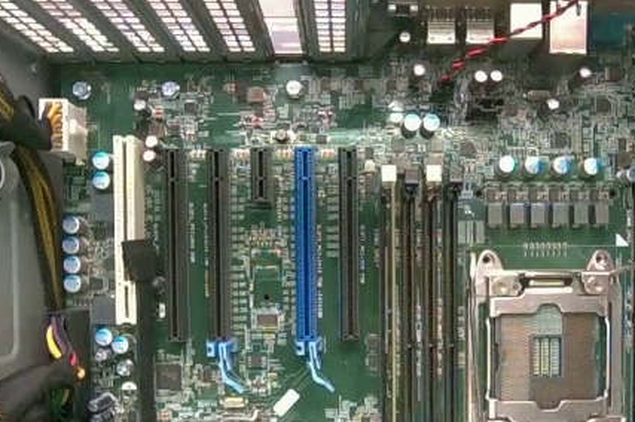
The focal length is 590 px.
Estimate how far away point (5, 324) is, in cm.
24.3
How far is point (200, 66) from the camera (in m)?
0.278
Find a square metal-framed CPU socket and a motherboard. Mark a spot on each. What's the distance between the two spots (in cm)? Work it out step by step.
Square metal-framed CPU socket: pixel (543, 341), depth ~ 28.5 cm
Motherboard: pixel (397, 241), depth ~ 28.0 cm
Gap across the image ~ 8.6 cm
Depth gap = 28.5 - 28.0 = 0.5 cm
Distance = sqrt(gap across the image**2 + depth gap**2) = sqrt(8.6**2 + 0.5**2) = 8.6 cm
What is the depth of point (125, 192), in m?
0.264
